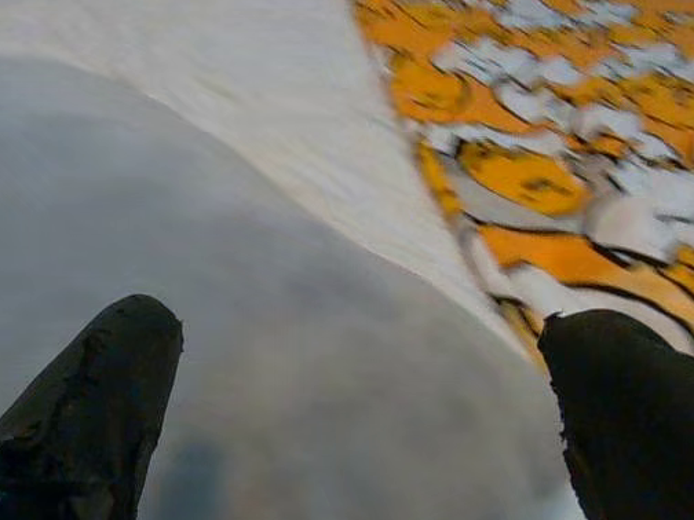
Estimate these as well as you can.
Guess how far the spot at column 102, row 175 is from the lens. (Unit: m) No need to be exact.
around 0.19 metres

Guess how far the grey pillow @ column 240, row 314 is from the lens. (Unit: m) No need to be exact.
around 0.16 metres

Guess how far the spot at column 616, row 244 is from the lens. (Unit: m) No need to be exact.
around 0.42 metres

Guess how far the spot at column 594, row 432 is from the lens. (Unit: m) No need to be exact.
around 0.09 metres

Guess how far the spot at column 439, row 76 is from the lens. (Unit: m) No need to be exact.
around 0.69 metres

Guess how far the spot at column 377, row 484 is from the lens. (Unit: m) No need to be exact.
around 0.15 metres

